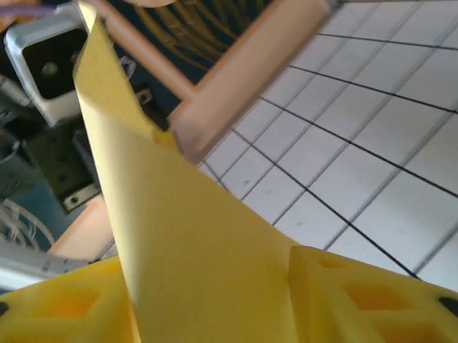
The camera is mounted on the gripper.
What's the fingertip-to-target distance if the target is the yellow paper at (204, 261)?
0.013 meters
